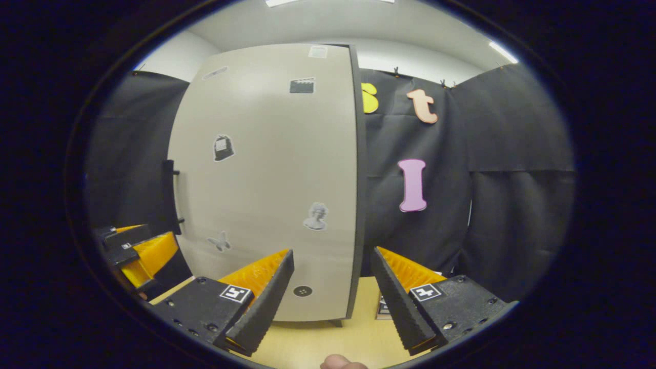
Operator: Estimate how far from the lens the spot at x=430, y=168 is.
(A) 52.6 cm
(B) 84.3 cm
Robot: (A) 52.6 cm
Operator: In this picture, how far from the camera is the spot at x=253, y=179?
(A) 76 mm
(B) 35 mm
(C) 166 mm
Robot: (C) 166 mm
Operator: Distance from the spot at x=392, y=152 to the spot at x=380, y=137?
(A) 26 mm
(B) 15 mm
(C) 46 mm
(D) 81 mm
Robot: (D) 81 mm
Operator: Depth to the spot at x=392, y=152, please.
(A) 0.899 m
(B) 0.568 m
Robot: (B) 0.568 m
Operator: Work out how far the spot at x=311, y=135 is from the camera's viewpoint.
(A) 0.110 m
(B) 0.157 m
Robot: (B) 0.157 m
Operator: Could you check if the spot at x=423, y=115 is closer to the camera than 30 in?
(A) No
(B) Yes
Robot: (B) Yes
